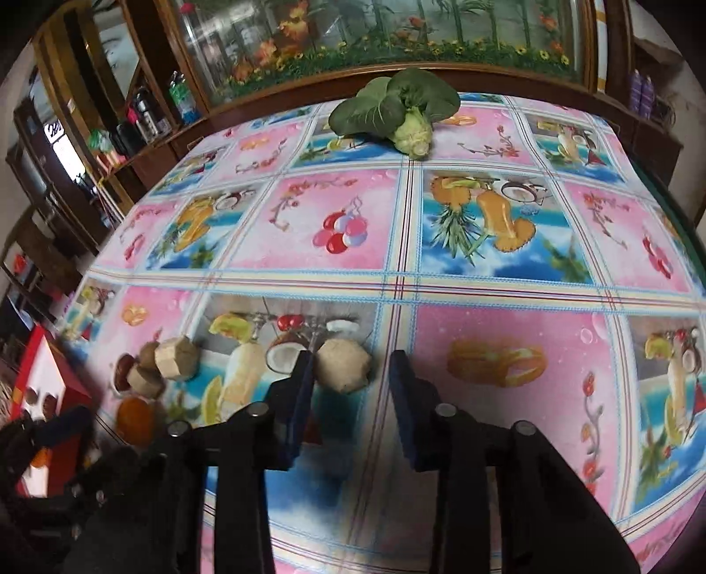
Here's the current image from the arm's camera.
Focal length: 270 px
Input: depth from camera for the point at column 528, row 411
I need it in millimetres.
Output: Around 99 millimetres.
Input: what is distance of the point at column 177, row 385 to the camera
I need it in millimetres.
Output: Around 146 millimetres.
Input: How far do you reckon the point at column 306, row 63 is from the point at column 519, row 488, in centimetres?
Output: Around 130.5 centimetres.
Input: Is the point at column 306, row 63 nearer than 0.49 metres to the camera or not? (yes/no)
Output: No.
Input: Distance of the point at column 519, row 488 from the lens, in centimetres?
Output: Around 4.4 centimetres.
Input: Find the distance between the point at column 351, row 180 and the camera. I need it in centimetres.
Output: Around 23.6 centimetres.
